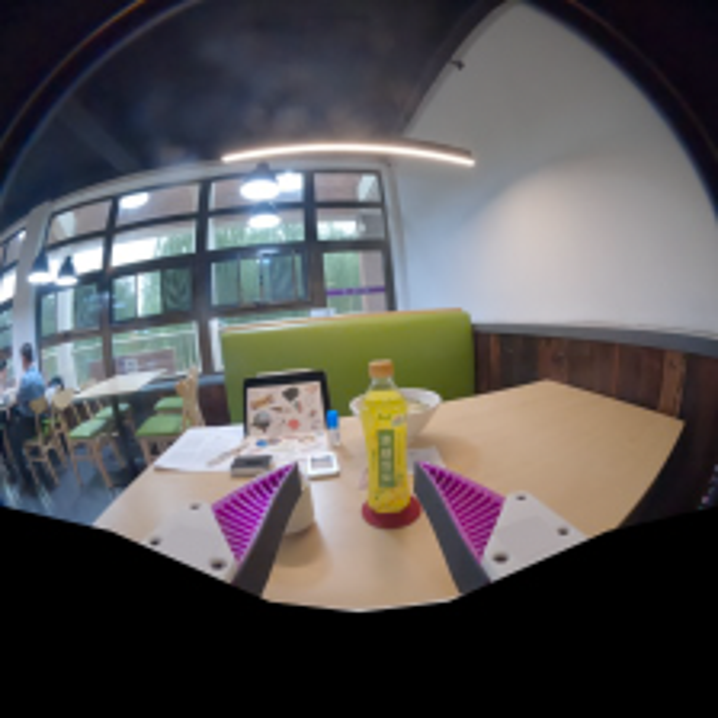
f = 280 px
**Question:** Which one is more distant from the lens: the yellow drink bottle at x=386, y=437 or the wooden table at x=562, y=443?
**Answer:** wooden table

**Question:** What depth does the camera see the red coaster at x=389, y=520 at? In inches, please. Digits only.
**Answer:** 13.6

**Question:** So how far is the surface at x=270, y=254 from the surface at x=322, y=472? In inches, please. Digits only.
**Answer:** 117.4

